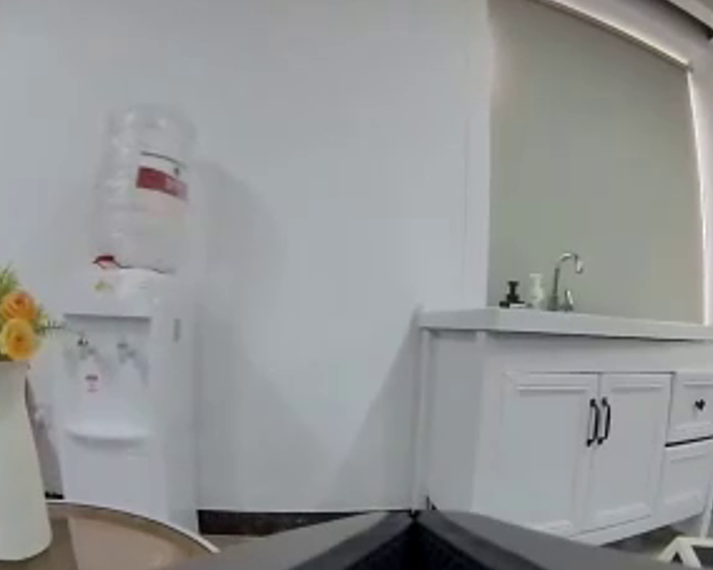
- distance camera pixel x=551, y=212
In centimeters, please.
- Somewhere near 149.2 centimeters.
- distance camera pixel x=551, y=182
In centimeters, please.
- Somewhere near 150.8 centimeters.
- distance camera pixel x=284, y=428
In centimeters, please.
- Somewhere near 120.9 centimeters.
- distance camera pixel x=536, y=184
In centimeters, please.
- Somewhere near 149.5 centimeters.
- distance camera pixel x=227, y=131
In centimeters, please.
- Somewhere near 128.9 centimeters.
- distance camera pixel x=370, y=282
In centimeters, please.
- Somewhere near 128.4 centimeters.
